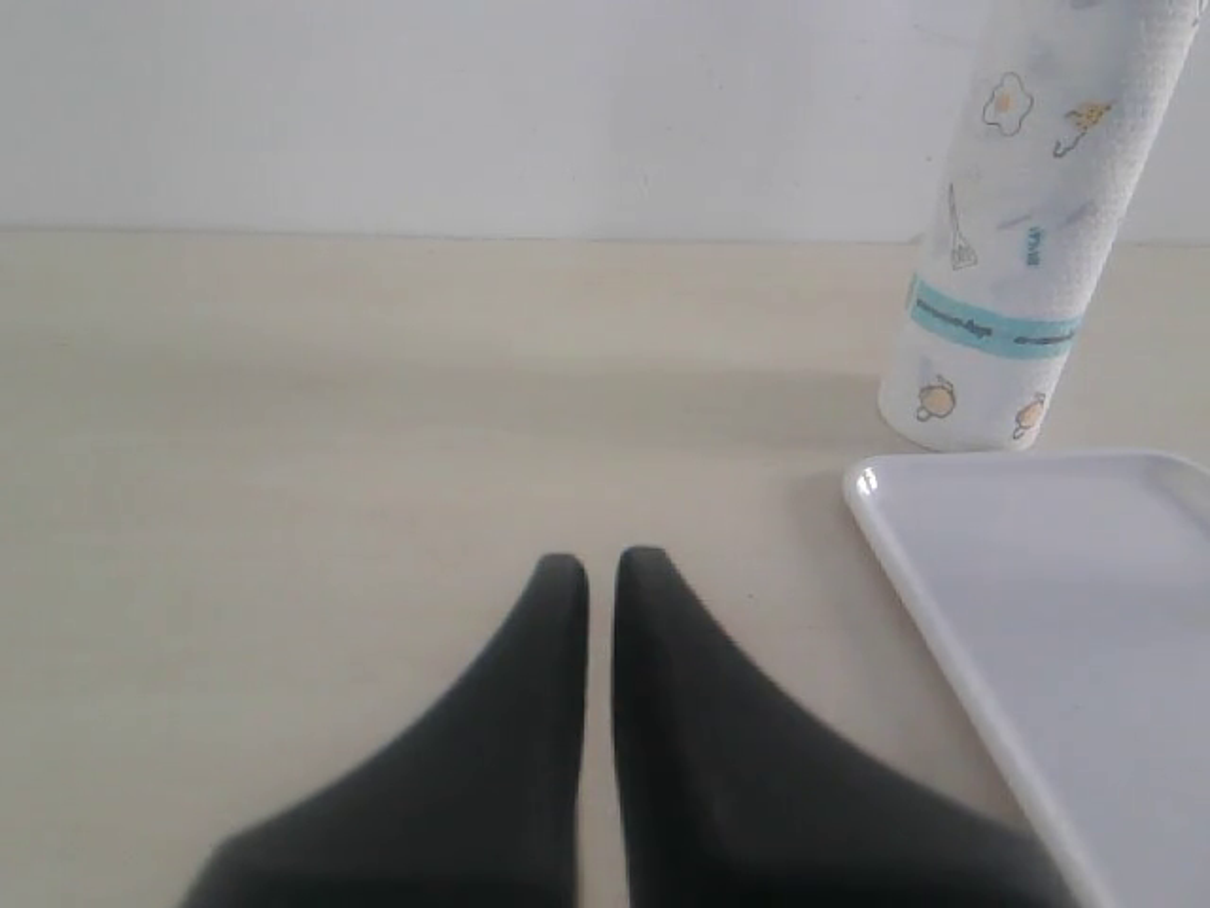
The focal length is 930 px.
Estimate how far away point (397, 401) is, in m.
0.474
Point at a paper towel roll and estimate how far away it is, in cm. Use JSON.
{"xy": [1072, 86], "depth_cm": 38.1}
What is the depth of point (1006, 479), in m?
0.444
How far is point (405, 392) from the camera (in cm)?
48.2
